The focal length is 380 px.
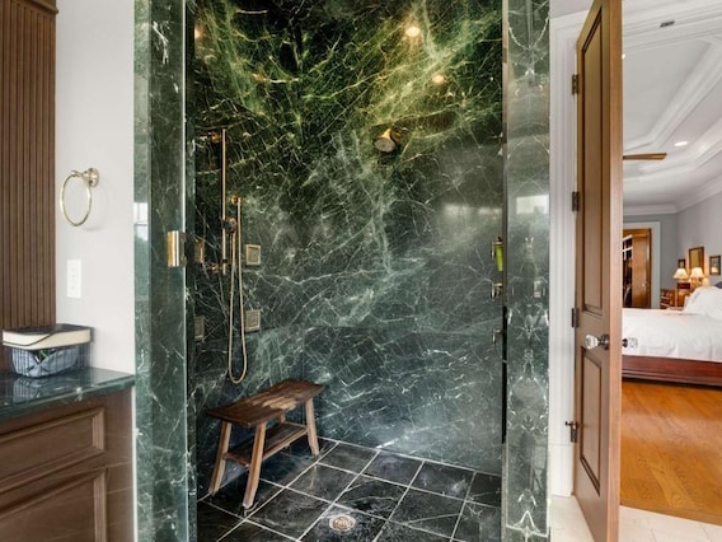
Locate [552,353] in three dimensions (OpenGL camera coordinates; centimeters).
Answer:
(106, -45, -206)

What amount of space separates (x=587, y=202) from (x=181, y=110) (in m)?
1.79

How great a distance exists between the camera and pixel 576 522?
182 centimetres

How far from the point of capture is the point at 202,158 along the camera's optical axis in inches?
83.0

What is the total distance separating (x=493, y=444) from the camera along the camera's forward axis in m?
2.28

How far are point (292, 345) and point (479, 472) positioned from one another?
148 centimetres

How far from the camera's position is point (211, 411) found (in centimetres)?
211

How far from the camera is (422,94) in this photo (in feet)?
8.12

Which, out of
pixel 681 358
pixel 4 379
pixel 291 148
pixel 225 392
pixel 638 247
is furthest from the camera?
pixel 638 247

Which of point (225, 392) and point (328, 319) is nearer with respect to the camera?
point (225, 392)

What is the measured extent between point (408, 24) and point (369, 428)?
273 cm

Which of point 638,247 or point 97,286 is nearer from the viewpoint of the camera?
point 97,286

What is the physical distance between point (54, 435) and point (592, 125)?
7.60ft

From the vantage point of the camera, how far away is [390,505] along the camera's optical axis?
199cm

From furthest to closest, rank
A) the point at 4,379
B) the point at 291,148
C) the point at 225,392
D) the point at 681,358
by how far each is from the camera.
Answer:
1. the point at 681,358
2. the point at 291,148
3. the point at 225,392
4. the point at 4,379

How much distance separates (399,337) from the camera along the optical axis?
8.39ft

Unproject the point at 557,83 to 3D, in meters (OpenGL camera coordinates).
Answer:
(1.07, 1.01, -2.03)

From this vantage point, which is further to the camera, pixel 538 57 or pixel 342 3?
pixel 342 3

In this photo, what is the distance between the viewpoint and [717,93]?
136 inches

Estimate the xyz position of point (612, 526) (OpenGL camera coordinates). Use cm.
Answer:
(100, -101, -148)

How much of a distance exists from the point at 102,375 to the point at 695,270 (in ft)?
27.8

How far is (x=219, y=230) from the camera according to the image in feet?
7.25

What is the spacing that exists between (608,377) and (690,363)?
3.30 meters
